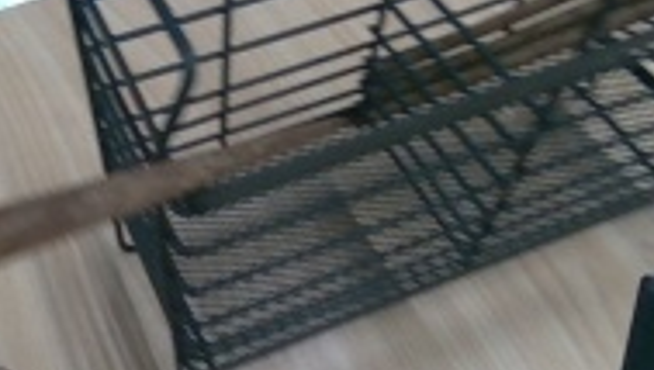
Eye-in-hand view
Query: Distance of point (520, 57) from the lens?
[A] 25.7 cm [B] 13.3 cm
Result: A
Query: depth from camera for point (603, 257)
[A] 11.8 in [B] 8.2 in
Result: A
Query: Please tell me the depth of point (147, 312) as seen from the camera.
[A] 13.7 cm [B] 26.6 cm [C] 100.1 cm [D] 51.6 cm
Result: B
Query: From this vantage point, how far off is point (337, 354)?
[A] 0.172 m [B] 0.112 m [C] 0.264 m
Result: C
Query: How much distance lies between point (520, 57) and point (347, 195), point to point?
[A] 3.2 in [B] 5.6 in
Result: A
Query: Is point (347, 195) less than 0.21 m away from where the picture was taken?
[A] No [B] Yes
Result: A
